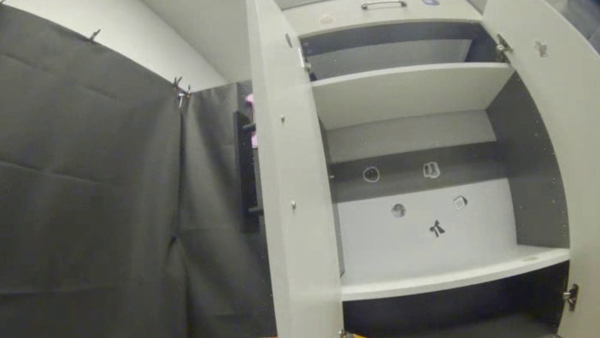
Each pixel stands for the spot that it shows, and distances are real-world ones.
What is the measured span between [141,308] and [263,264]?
0.518m

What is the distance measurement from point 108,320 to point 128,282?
0.179 metres

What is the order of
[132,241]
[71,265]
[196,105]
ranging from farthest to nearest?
[196,105] → [132,241] → [71,265]

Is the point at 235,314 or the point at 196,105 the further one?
the point at 196,105

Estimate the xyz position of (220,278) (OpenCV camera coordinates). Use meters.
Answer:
(-0.313, 0.495, 0.980)

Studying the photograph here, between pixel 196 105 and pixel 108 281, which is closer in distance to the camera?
pixel 108 281

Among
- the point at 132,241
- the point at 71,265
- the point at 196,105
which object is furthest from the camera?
the point at 196,105

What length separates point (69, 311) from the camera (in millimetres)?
490

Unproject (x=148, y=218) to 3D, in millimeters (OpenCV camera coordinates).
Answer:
(-590, 206, 930)

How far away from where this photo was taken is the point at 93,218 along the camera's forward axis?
717mm

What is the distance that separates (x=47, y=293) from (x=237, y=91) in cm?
133.4

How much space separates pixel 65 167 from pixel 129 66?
71.2 cm

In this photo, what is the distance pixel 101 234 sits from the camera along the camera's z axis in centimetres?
72.1

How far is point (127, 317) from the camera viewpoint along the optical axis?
0.667 metres

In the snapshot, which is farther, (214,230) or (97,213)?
(214,230)

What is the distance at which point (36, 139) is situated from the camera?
0.575 metres

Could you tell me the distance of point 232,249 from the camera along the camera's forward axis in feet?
3.379

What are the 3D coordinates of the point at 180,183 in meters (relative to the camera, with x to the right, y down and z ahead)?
(-0.543, 0.064, 1.164)

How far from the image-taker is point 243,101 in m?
1.356

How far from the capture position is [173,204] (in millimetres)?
1082

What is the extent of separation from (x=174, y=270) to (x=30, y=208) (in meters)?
0.638

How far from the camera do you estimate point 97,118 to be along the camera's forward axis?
2.776ft

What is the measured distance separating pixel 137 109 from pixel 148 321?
1024 mm
